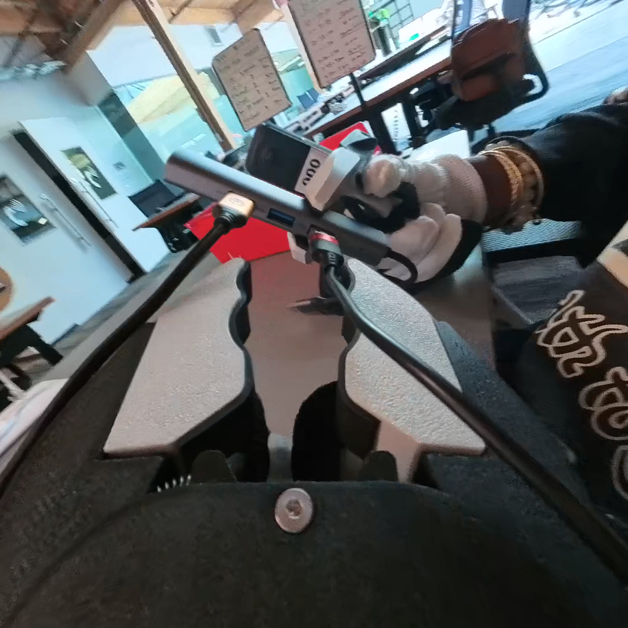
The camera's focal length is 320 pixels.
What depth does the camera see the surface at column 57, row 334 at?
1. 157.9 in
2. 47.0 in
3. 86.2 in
1.
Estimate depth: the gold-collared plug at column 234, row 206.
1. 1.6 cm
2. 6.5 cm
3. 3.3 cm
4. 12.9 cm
4.
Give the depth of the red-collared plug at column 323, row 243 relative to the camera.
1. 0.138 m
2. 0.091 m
1.
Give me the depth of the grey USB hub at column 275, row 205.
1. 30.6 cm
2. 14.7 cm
2.
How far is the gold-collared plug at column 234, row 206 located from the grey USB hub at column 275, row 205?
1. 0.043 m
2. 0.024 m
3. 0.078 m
2.
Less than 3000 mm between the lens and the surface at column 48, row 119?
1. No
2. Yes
1.
